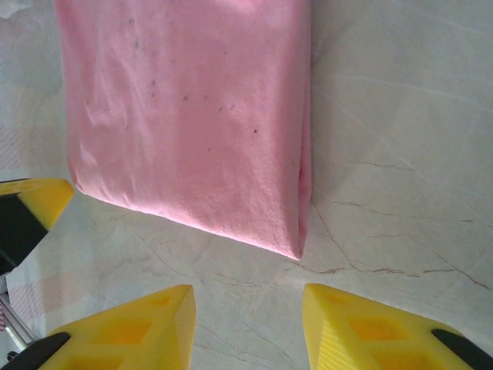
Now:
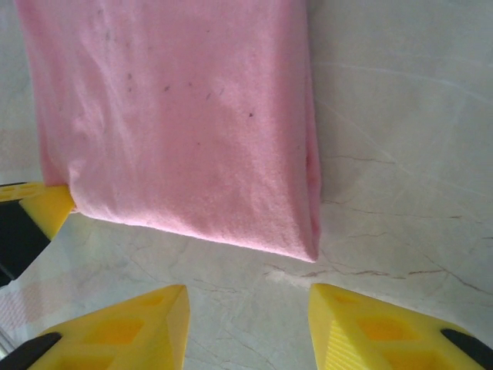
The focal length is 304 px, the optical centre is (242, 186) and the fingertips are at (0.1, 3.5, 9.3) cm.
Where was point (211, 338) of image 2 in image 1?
[229, 330]
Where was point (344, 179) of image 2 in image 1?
[364, 183]
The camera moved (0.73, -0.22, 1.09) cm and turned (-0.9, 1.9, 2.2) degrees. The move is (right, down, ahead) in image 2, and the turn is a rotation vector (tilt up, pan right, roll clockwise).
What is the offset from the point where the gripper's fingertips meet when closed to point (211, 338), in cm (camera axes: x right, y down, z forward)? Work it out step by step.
Same point in image 1: (229, 330)
Lens distortion: small, but the point shifts too little to triangulate reliably
Estimated depth ≈ 17.0 cm
Right of the camera = (x - centre x) · depth / focal length = (211 - 242) · 17.0 / 304 = -1.7 cm
Down from the camera = (y - centre y) · depth / focal length = (338 - 186) · 17.0 / 304 = 8.5 cm
Offset = (right, down, depth) - fingertips = (-1.7, 8.5, 17.0) - (0.1, 3.5, 9.3) = (-1.8, 5.0, 7.7) cm
Between the fingers? no
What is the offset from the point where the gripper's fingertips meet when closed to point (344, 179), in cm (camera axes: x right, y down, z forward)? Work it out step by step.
Same point in image 1: (364, 183)
Lens distortion: small
Without the rotation = (364, 183) rotated by (0.9, -1.9, -2.2) degrees = (352, 174)
Shift in x = 352 - 344 = 8 px, too small to triangulate
Estimated depth ≈ 10.8 cm
Right of the camera = (x - centre x) · depth / focal length = (344 - 242) · 10.8 / 304 = 3.6 cm
Down from the camera = (y - centre y) · depth / focal length = (179 - 186) · 10.8 / 304 = -0.2 cm
Offset = (right, down, depth) - fingertips = (3.6, -0.2, 10.8) - (0.1, 3.5, 9.3) = (3.5, -3.7, 1.5) cm
Between the fingers? no
